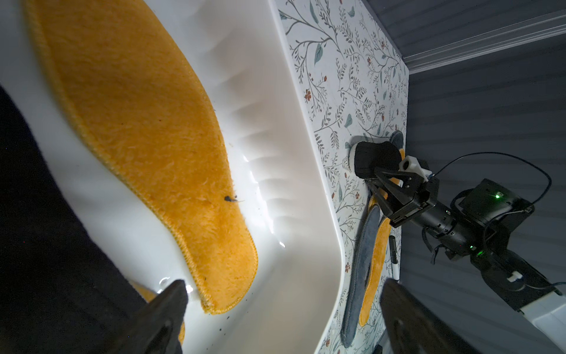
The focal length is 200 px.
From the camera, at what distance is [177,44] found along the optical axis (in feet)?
0.46

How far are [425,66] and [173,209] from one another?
2.530 feet

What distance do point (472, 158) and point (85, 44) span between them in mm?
758

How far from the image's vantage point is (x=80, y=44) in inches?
3.97

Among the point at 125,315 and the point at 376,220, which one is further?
the point at 376,220

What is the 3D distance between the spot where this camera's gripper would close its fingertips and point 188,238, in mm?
81

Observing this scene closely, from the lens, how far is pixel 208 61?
15.1 centimetres

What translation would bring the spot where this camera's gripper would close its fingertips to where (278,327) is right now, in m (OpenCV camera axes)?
(-0.004, 0.079, 0.088)

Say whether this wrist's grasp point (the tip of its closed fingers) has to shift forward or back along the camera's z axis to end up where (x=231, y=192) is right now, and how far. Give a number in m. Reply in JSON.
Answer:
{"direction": "forward", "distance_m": 0.063}

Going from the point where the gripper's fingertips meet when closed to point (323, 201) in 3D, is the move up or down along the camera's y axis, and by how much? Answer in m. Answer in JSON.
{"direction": "up", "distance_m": 0.030}

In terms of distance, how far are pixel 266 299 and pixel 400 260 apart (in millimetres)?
634

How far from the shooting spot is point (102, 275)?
99 mm

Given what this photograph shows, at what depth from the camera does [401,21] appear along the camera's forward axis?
1.549 feet

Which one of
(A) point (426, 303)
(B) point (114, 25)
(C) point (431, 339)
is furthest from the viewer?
(A) point (426, 303)

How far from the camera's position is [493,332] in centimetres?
51.9

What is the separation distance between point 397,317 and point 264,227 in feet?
0.47

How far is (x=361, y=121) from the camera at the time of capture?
0.38 m

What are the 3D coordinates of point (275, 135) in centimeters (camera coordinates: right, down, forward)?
(-0.6, -3.1, 16.1)

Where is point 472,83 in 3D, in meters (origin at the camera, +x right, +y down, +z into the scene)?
(0.517, -0.237, 0.538)

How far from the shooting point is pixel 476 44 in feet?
1.71

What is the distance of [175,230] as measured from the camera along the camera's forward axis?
0.441 ft

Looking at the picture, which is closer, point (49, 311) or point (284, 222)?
point (49, 311)

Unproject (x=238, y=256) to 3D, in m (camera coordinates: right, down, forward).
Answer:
(-0.039, 0.066, 0.176)

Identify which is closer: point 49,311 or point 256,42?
point 49,311

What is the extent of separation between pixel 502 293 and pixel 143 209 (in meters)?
0.47

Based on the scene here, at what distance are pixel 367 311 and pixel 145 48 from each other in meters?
0.54

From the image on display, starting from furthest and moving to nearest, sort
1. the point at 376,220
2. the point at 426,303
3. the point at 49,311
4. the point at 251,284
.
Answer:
the point at 426,303, the point at 376,220, the point at 251,284, the point at 49,311
